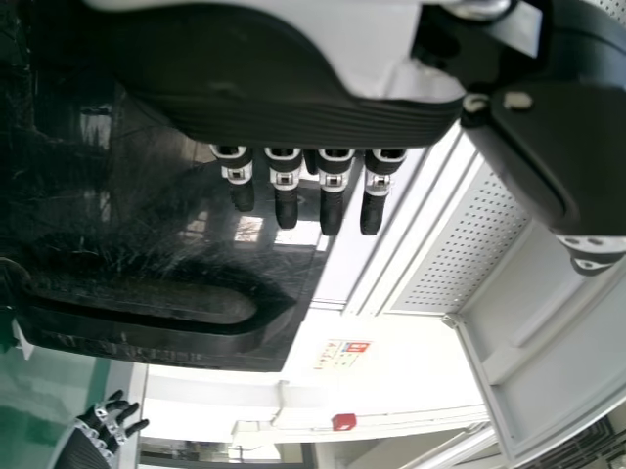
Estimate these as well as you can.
Tell me whether the surface at (58, 51) is closer to the camera than the surface at (185, 223). -> yep
Tell me whether the surface at (493, 278) is closer to the camera than the surface at (72, 78). -> nope
Tell me whether the surface at (19, 136) is closer to the camera than the surface at (361, 293). -> yep
Tell me how far into the scene the surface at (571, 397) sits, measured from the camera. Report lengths in centimetres. Roughly is fine. Digits only. -> 57
Length of the straight line joining the surface at (493, 278) and the surface at (571, 397) (centimetres)? Roughly is fine. Digits only. -> 32
